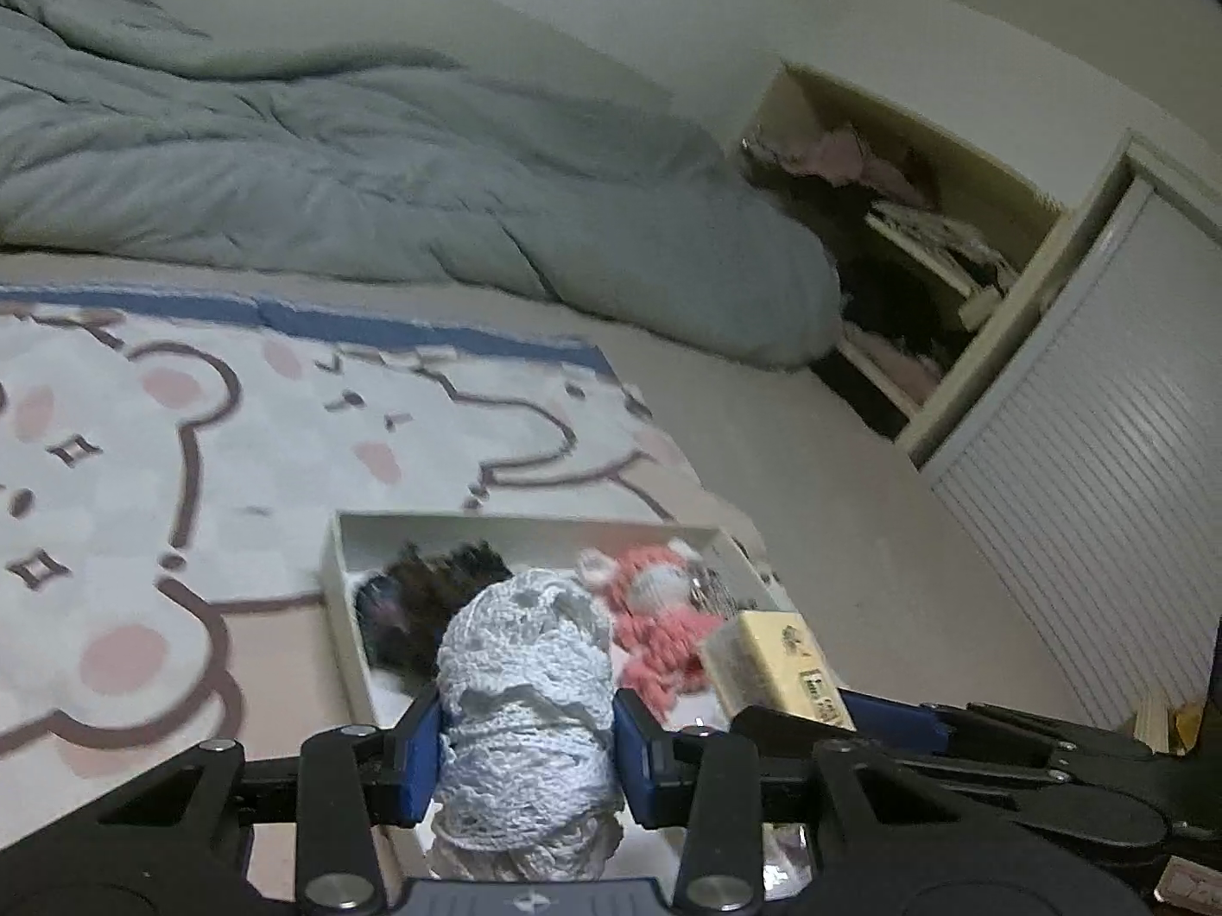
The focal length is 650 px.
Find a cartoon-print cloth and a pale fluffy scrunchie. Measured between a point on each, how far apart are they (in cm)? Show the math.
Cartoon-print cloth: pixel (72, 489), depth ≈ 31.6 cm
Pale fluffy scrunchie: pixel (528, 790), depth ≈ 12.2 cm
Offset across the image ≈ 28.8 cm
Depth offset = 31.6 - 12.2 = 19.4 cm
Total distance = √(offset across the image² + depth offset²) = √(28.8² + 19.4²) = 34.7 cm
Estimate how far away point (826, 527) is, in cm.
74.3
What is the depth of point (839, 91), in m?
1.078
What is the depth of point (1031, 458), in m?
0.892
